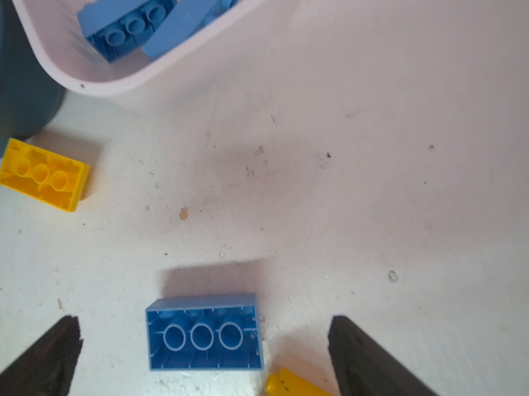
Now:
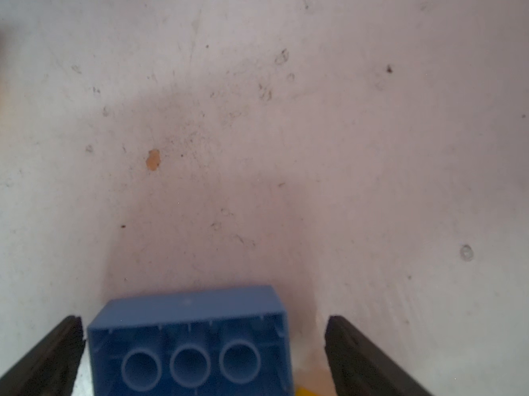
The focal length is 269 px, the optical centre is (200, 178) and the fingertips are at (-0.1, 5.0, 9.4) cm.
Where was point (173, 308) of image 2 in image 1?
[193, 302]
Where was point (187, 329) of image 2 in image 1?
[201, 314]
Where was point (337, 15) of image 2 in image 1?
[293, 124]
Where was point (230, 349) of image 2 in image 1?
[224, 327]
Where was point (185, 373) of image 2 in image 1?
[199, 341]
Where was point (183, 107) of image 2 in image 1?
[201, 182]
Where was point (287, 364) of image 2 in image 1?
[258, 338]
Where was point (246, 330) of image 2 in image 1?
[236, 317]
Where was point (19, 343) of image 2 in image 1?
[105, 325]
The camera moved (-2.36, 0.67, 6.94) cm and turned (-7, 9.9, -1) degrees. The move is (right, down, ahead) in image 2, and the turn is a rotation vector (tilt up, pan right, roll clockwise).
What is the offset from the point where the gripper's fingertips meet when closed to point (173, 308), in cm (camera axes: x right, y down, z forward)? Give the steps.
In image 1: (193, 302)
Lens distortion: small, but non-square pixels can throw off triangulation
Depth by eye: about 9.7 cm
Right of the camera: about -1.0 cm
Down from the camera: about 4.4 cm
From the fingertips = (right, down, depth) - fingertips = (-1.0, 4.4, 9.7) - (-0.1, 5.0, 9.4) = (-0.9, -0.6, 0.3) cm
Between the fingers? maybe
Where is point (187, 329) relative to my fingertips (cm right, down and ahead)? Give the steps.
In image 1: (201, 314)
Lens distortion: small
Corrected for the turn = (201, 314) rotated by (7, -9.9, 1) degrees = (153, 276)
Disparity in y = 276 - 329 = -53 px
Pixels from centre = 276 - 178 = 98 px
Depth = (focal length * move down - pixels from centre * move ahead) / disparity = (269 * 0.67 - 98 * 6.94) / (-53) = (180.23 - 680.12) / (-53) = -499.89 / (-53) = 9.4 cm
Right of the camera: about -0.5 cm
Down from the camera: about 5.0 cm
From the fingertips = (right, down, depth) - fingertips = (-0.5, 5.0, 9.4) - (-0.1, 5.0, 9.4) = (-0.4, 0.0, 0.0) cm
Between the fingers? yes
